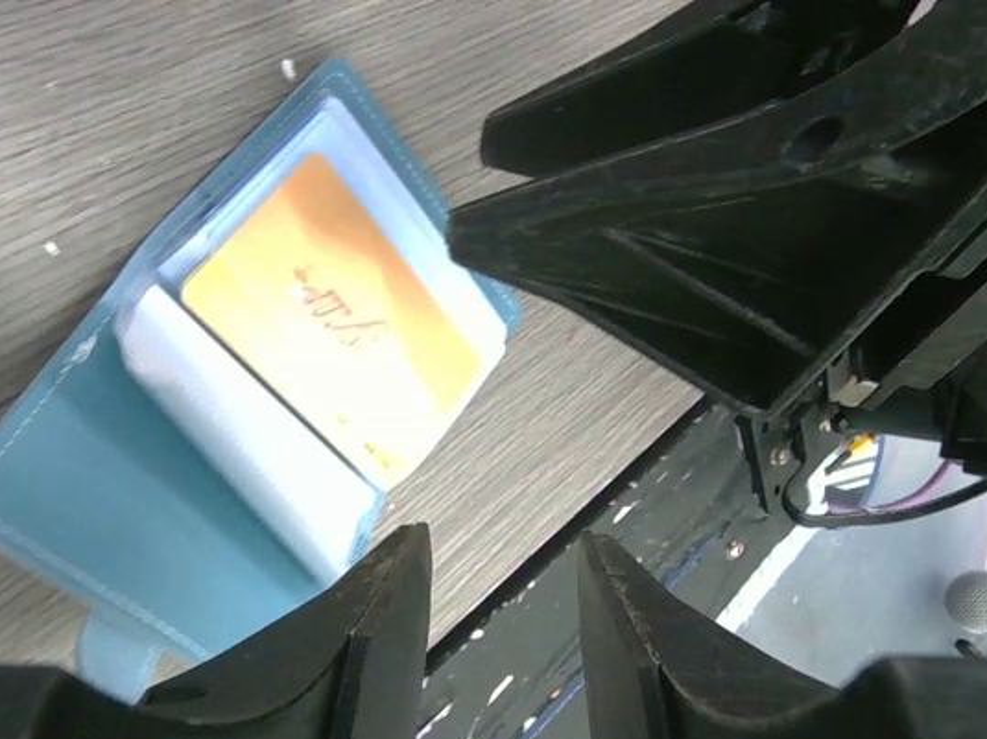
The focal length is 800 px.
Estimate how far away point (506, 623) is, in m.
0.315
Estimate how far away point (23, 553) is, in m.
0.179
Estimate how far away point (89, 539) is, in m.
0.189
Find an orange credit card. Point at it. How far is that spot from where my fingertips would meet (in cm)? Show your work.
Where the fingertips would meet: at (497, 543), depth ~ 14.9 cm
Orange credit card: at (305, 293), depth ~ 21.7 cm
Forward = object depth - fingertip depth = 21.7 - 14.9 = 6.8 cm
Right of the fingertips ~ -5.4 cm
Down from the fingertips ~ -6.0 cm
Distance = sqrt(forward**2 + right**2 + down**2) = sqrt(6.8**2 + (-5.4)**2 + (-6.0)**2) = 10.6 cm
